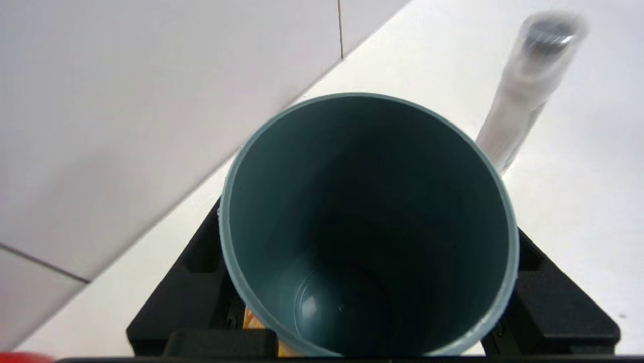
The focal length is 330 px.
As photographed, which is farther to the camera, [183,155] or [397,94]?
[397,94]

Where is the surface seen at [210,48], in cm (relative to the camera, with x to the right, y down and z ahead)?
(-10.1, -12.3, 29.3)

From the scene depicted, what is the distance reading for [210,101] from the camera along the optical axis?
0.322m

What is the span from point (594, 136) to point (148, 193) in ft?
1.548

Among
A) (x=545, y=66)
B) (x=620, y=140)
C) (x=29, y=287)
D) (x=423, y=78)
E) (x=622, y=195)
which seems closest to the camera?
(x=545, y=66)

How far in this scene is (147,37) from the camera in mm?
246

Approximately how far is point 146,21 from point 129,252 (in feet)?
0.715

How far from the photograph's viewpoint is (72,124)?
23.6 cm

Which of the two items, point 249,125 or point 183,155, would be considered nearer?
point 183,155

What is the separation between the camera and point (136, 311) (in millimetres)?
292

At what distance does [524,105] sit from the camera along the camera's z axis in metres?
0.246

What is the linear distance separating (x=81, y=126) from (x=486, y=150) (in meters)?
0.334

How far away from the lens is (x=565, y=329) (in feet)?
0.209

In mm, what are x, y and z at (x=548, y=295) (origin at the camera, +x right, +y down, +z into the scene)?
(50, 25, 71)

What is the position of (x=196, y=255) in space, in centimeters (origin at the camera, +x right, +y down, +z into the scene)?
(-3.2, 1.8, 8.3)

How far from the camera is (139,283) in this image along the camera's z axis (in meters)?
0.306

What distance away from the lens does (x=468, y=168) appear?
0.086 metres

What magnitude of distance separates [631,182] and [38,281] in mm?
550

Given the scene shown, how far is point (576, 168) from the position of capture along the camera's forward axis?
1.071 ft

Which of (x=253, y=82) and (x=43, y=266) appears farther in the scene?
(x=253, y=82)

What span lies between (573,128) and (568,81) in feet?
0.268

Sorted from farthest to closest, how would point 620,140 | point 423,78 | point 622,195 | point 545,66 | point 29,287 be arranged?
point 423,78
point 620,140
point 622,195
point 29,287
point 545,66

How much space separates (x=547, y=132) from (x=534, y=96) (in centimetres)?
15.0
